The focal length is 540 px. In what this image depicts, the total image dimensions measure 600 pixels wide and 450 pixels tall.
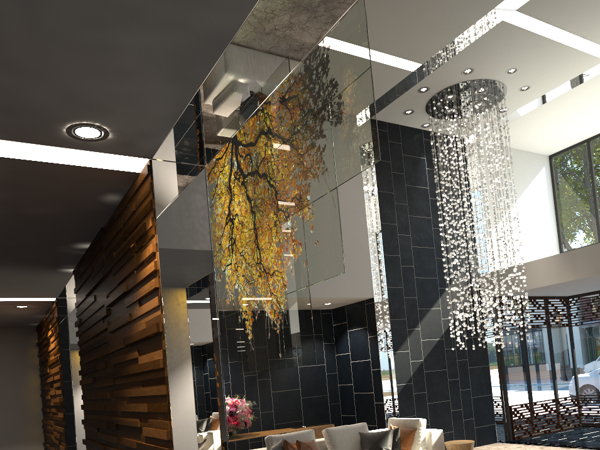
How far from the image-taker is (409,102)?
9.65 meters

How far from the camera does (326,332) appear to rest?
9905mm

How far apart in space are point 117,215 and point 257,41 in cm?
188

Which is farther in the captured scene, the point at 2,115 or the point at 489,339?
the point at 489,339

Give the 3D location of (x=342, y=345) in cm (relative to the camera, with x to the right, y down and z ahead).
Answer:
(78, 218, 970)

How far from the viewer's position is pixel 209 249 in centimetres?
305

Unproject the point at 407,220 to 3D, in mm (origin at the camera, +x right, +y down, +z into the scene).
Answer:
(1911, -67, 9895)

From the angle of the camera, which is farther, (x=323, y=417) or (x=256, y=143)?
(x=323, y=417)

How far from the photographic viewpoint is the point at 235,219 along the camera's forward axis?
16.7ft

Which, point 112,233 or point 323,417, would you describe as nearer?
point 112,233

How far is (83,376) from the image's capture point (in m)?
4.95

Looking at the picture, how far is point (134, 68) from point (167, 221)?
3.02 feet

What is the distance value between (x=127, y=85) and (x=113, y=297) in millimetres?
1756

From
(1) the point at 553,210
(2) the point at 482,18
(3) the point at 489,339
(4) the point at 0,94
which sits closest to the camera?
(4) the point at 0,94

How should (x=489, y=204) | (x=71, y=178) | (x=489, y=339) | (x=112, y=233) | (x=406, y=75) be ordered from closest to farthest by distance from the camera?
(x=71, y=178) < (x=112, y=233) < (x=406, y=75) < (x=489, y=339) < (x=489, y=204)

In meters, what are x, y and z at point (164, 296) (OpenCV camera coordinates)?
(-0.71, 0.37, 2.85)

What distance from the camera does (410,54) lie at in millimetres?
8318

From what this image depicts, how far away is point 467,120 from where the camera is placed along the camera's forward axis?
32.0 feet

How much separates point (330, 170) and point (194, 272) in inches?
50.0

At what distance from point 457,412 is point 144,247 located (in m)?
7.91

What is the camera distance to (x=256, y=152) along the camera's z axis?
4763 mm

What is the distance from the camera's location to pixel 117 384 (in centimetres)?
370

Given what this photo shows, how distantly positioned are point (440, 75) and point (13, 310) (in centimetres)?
703
